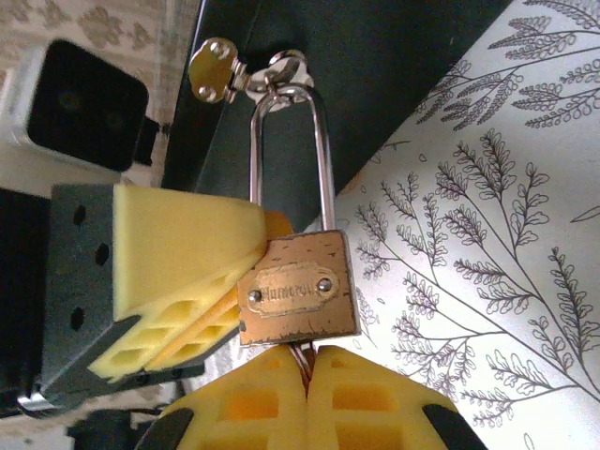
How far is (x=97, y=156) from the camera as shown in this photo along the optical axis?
14.4 centimetres

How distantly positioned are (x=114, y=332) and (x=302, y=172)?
0.106 meters

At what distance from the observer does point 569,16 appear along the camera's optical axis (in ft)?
0.306

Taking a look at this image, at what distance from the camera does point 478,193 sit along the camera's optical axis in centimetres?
11.4

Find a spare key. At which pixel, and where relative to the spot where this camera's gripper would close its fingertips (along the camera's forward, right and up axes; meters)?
(214,70), offset (0.027, -0.030, 0.086)

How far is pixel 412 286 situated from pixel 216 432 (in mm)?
98

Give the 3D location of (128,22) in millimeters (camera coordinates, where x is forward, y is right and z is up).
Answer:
(661, -318, 370)

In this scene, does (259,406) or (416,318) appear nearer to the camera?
(259,406)

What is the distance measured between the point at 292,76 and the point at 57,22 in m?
0.711

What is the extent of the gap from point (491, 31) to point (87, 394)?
0.528ft

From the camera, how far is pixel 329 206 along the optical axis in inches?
3.88

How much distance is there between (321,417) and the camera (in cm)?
6.1

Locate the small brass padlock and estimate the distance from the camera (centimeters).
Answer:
[298,286], 8.9 centimeters

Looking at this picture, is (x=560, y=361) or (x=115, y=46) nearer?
(x=560, y=361)

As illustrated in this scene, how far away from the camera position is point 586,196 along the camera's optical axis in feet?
0.287

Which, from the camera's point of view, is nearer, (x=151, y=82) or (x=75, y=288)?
(x=75, y=288)

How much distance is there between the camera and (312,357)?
82 millimetres

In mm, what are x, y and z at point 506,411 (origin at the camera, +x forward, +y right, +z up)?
(102, 58, -53)

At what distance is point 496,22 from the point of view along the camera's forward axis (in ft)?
0.366
